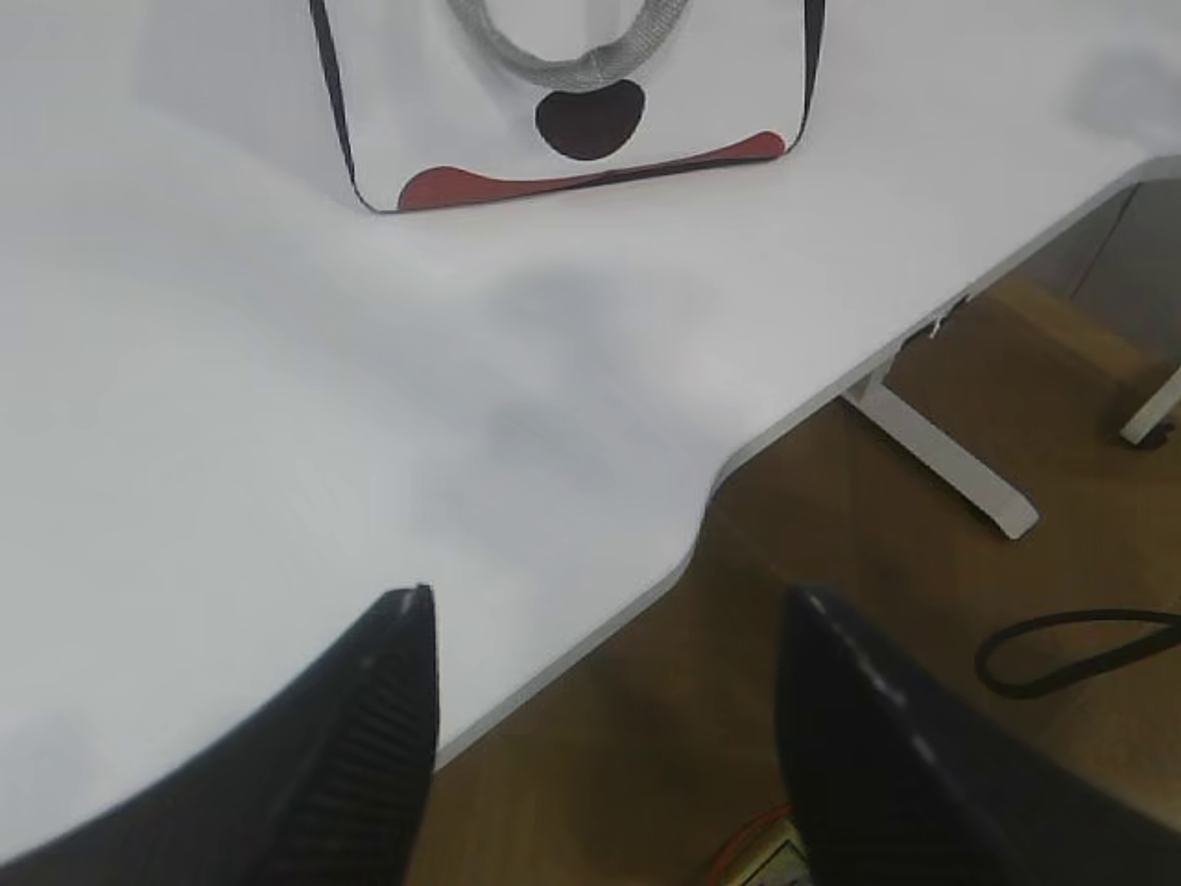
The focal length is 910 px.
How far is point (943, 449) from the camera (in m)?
1.137
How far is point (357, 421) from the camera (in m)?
0.363
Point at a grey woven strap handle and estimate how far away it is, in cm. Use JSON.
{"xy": [609, 63], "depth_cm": 36.9}
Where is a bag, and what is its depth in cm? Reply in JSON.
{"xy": [453, 109], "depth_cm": 39.9}
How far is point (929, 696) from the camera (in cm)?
8.7
